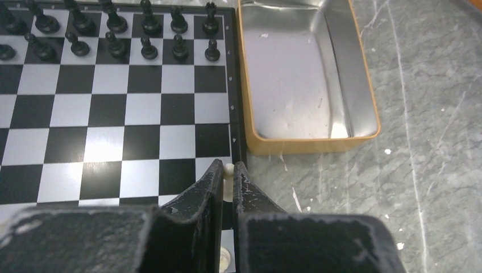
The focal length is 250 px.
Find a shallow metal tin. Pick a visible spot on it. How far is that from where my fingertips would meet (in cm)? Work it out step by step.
Where the fingertips would meet: at (230, 167), depth ≈ 14.9 cm
Shallow metal tin: at (308, 100), depth ≈ 26.7 cm
Forward = object depth − fingertip depth = 26.7 − 14.9 = 11.8 cm
Right of the fingertips ≈ 8.1 cm
Down from the fingertips ≈ -5.8 cm
Straight-line distance = √(forward² + right² + down²) = √(11.8² + 8.1² + (-5.8)²) = 15.4 cm
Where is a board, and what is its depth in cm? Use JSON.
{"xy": [119, 127], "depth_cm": 22.0}
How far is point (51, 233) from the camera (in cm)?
3.3
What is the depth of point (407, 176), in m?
0.26
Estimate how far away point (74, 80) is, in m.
0.23
